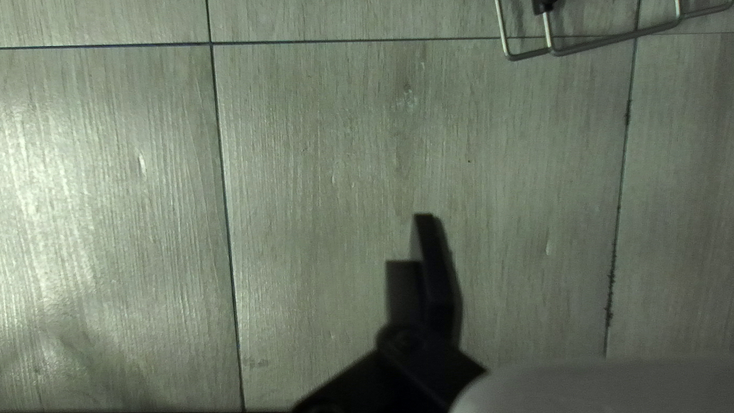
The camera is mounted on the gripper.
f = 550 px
How much further from the camera does the spot at 325,261 appear to be than the spot at 347,381?
(1) 0.221 m (2) 0.845 m (3) 0.345 m (4) 0.540 m
3
Answer this for the image: the spot at 91,16 closer to the camera than the spot at 114,371?
(1) Yes (2) No
1
Give the depth of the spot at 668,161 relative to the camera.
(1) 0.215 m (2) 0.422 m (3) 0.829 m
2
From this vantage point, how far off is the spot at 392,13?
(1) 0.210 m (2) 0.056 m (3) 0.109 m (4) 0.405 m
4
How far is the spot at 242,213 from where the picture was taken?
(1) 0.443 m (2) 0.204 m
1
Distance between the spot at 392,13 and the spot at 347,381 please
(1) 0.348 m (2) 0.179 m
1
Straight-line distance, the spot at 668,161 to the spot at 242,213?
(1) 0.575 m (2) 0.334 m
2
